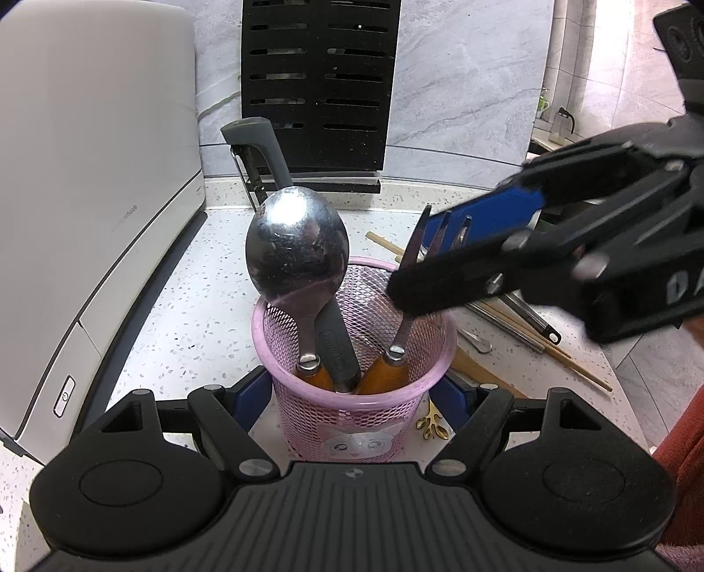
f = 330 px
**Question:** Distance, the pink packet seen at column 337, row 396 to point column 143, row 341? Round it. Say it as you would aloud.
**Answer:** Not visible.

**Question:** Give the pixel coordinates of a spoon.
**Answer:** column 297, row 251

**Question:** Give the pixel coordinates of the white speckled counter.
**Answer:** column 185, row 317

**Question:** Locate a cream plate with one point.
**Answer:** No cream plate visible.

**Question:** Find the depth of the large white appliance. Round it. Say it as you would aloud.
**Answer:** Sixteen centimetres.

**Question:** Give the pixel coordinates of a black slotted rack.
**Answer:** column 319, row 84

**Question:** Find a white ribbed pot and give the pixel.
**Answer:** Not visible.

